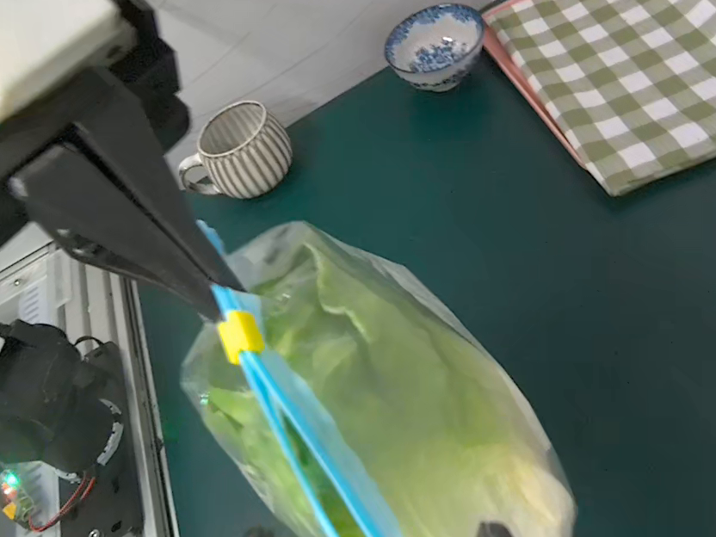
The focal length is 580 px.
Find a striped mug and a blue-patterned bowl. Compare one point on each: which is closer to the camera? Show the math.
Striped mug: at (243, 147), depth ≈ 64.4 cm
Blue-patterned bowl: at (433, 44), depth ≈ 72.2 cm
Compare the depths: 64.4 < 72.2
Closer: striped mug
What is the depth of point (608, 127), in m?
0.590
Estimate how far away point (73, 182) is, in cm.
17.9
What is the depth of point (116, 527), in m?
0.496
